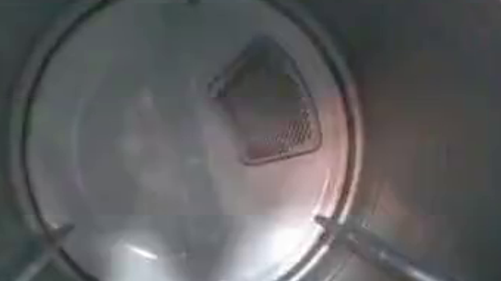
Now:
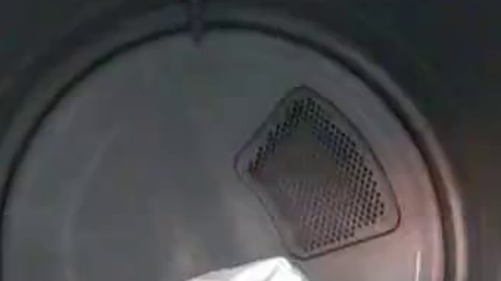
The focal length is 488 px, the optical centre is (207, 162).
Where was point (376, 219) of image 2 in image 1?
[304, 142]
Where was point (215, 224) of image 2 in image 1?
[188, 132]
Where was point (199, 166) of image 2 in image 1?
[180, 88]
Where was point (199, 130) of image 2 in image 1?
[183, 60]
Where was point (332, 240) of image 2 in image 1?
[271, 152]
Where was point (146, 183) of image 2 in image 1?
[139, 96]
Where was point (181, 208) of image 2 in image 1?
[164, 118]
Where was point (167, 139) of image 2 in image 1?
[158, 64]
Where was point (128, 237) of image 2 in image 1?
[122, 136]
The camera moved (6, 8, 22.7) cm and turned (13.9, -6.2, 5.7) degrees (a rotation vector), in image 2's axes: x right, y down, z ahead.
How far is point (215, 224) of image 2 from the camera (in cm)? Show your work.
In image 1: (188, 132)
Lens distortion: small
With the camera's turn undone = (188, 132) rotated by (-13.9, 6.2, -5.7) degrees = (244, 251)
Parallax in x = 244 - 215 = 29 px
Pixels from centre = 244 - 207 = 37 px
Depth = (focal length * move right - pixels from centre * move ahead) / parallax = (488 * 6 - 37 * 22.7) / 29 = (2928 - 839.9) / 29 = 2088.1 / 29 = 72.0 cm
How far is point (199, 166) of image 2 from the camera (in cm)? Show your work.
In image 1: (180, 88)
Lens distortion: small
With the camera's turn undone = (180, 88) rotated by (-13.9, 6.2, -5.7) degrees = (232, 207)
Parallax in y = 207 - 166 = 41 px
Pixels from centre = 207 - 162 = 45 px
Depth = (focal length * move down - pixels from centre * move ahead) / parallax = (488 * 8 - 45 * 22.7) / 41 = (3904 - 1021.5) / 41 = 2882.5 / 41 = 70.3 cm
